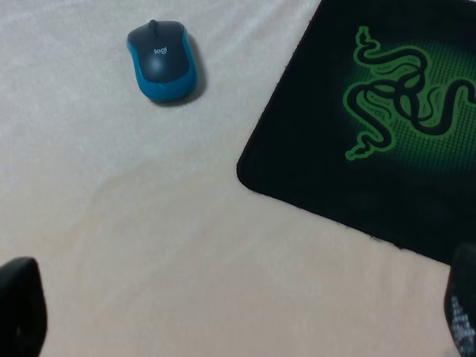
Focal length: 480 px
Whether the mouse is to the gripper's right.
No.
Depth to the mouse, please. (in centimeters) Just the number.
41.3
